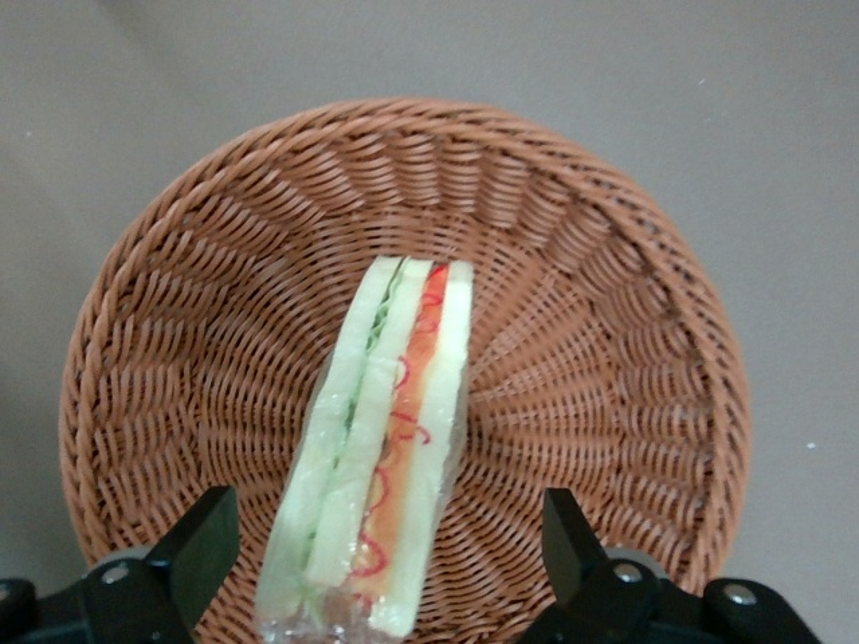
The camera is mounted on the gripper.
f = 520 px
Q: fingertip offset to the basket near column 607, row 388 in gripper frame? I'd say 9.9 cm to the right, 0.7 cm up and 9.6 cm forward.
